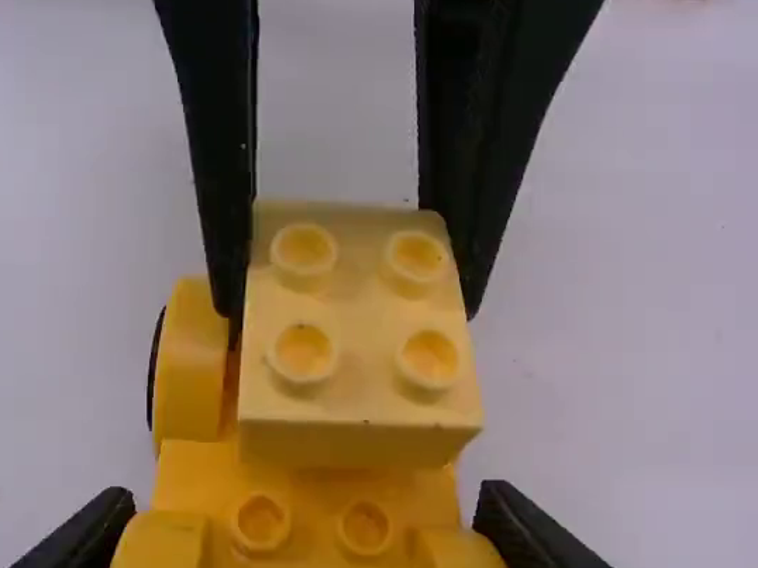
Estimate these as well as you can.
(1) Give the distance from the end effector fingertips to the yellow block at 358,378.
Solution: 3.4cm.
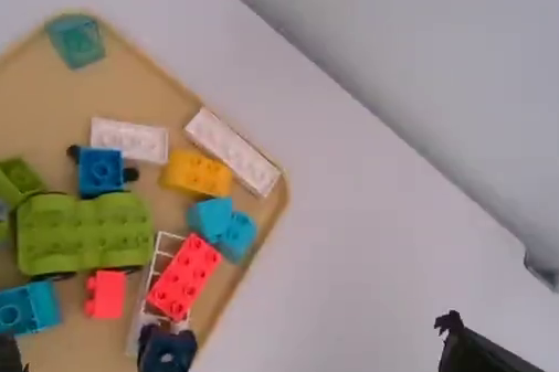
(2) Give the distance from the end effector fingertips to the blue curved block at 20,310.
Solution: 24.1cm.
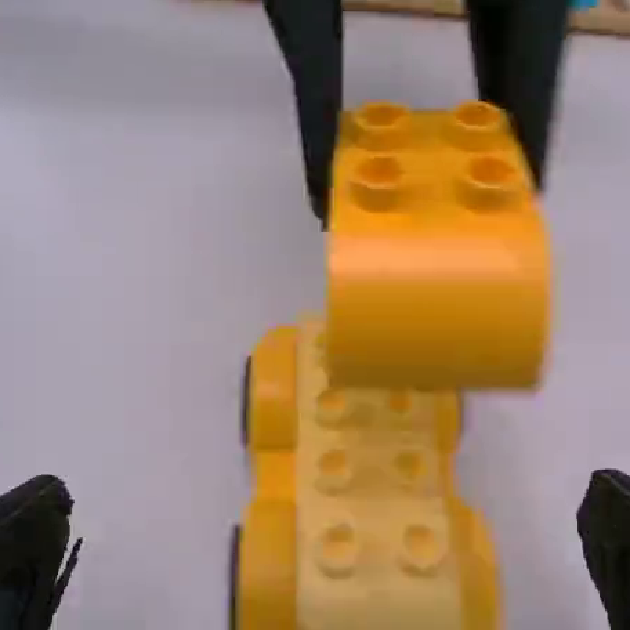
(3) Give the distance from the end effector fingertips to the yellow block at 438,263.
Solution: 4.7cm.
